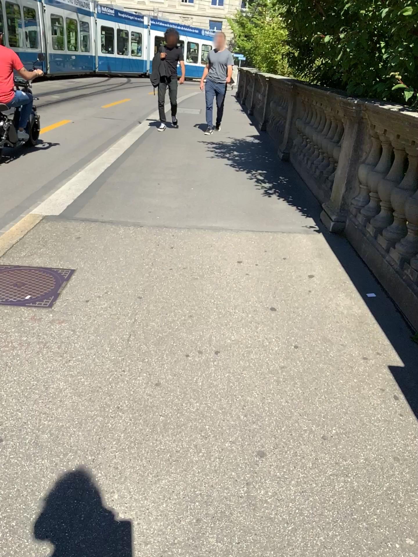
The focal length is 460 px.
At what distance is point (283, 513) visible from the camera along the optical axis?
1470mm

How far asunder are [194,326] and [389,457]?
1.14 meters

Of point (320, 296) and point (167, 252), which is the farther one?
point (167, 252)

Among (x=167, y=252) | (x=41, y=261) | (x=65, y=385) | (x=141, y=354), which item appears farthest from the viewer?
(x=167, y=252)

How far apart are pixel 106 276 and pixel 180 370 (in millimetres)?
1063

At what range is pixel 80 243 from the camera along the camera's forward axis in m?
3.39

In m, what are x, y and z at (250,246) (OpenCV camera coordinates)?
(0.31, -0.24, 3.57)

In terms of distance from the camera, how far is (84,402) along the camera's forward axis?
1883mm

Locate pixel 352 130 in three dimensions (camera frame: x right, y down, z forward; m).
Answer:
(1.18, -1.21, 3.83)

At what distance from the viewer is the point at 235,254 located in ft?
11.2

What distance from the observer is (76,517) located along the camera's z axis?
142cm

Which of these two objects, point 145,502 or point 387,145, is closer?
point 145,502

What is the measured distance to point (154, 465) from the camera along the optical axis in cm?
161

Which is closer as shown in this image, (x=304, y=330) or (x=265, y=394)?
(x=265, y=394)

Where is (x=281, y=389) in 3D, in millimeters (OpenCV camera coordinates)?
(312, 495, 2039)

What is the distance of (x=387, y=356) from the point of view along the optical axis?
7.57 feet

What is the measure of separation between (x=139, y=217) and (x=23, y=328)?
1.83 meters

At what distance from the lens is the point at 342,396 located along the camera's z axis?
2.02m

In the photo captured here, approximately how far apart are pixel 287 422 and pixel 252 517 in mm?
474

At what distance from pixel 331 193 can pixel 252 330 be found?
223cm

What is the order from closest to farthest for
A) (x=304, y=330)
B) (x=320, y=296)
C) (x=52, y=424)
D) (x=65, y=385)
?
(x=52, y=424) < (x=65, y=385) < (x=304, y=330) < (x=320, y=296)

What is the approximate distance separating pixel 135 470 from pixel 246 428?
457mm

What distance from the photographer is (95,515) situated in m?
1.43
